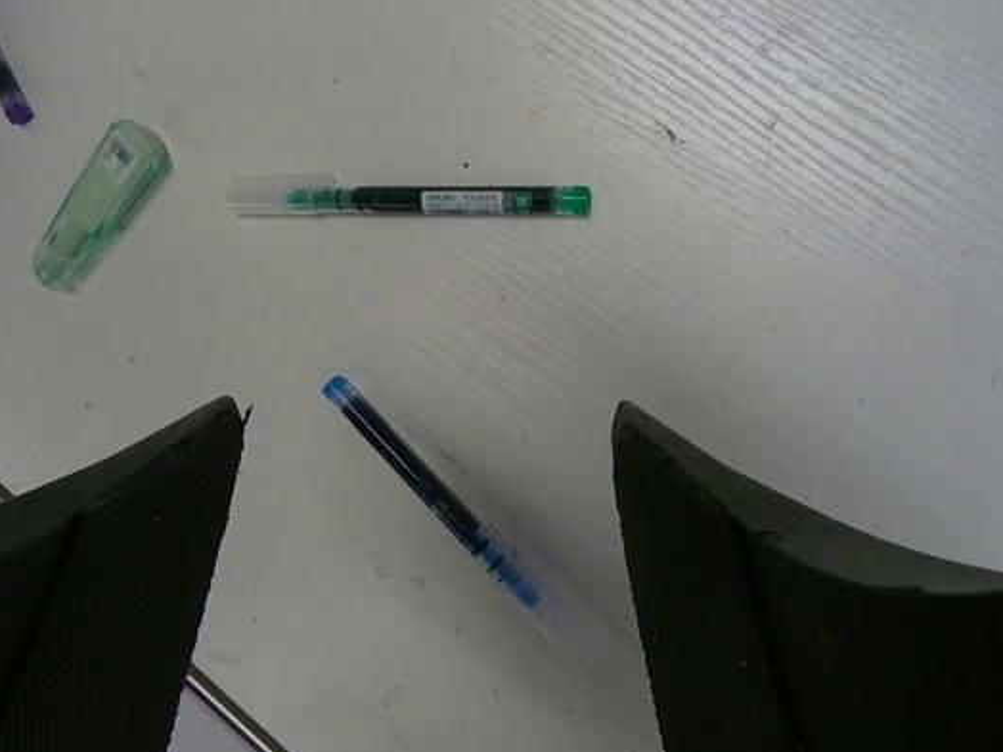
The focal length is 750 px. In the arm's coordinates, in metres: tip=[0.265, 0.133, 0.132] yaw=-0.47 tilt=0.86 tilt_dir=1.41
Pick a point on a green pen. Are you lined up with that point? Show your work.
Green pen: pixel (288, 196)
Going straight down, the gripper lands at: (554, 354)
Error right in the picture ≈ -0.104 m
Error up in the picture ≈ 0.057 m
Picture right, in the arm's axes = (cos(yaw), sin(yaw)) = (cos(-0.47), sin(-0.47)) = (0.892, -0.453)
Picture up, in the arm's axes = (-sin(yaw), cos(yaw)) = (0.453, 0.892)
Move = error right · picture right + error up · picture up = -0.104 · (0.892, -0.453) + 0.057 · (0.453, 0.892) = (-0.067, 0.098) m
New position = tip + move = (0.265, 0.133) + (-0.067, 0.098) = (0.198, 0.231) m
Distance to move = √((-0.067)² + 0.098²) = 0.119 m
Lined up (within 0.02 m)? 0.119 ≥ 0.02, so no
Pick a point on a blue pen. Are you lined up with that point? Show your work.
Blue pen: pixel (483, 542)
Going straight down, the gripper lands at: (554, 354)
Error right in the picture ≈ -0.025 m
Error up in the picture ≈ -0.071 m
Picture right, in the arm's axes = (cos(yaw), sin(yaw)) = (cos(-0.47), sin(-0.47)) = (0.892, -0.453)
Picture up, in the arm's axes = (-sin(yaw), cos(yaw)) = (0.453, 0.892)
Move = error right · picture right + error up · picture up = -0.025 · (0.892, -0.453) + (-0.071) · (0.453, 0.892) = (-0.054, -0.052) m
New position = tip + move = (0.265, 0.133) + (-0.054, -0.052) = (0.211, 0.081) m
Distance to move = √((-0.054)² + (-0.052)²) = 0.075 m
Lined up (within 0.02 m)? 0.075 ≥ 0.02, so no
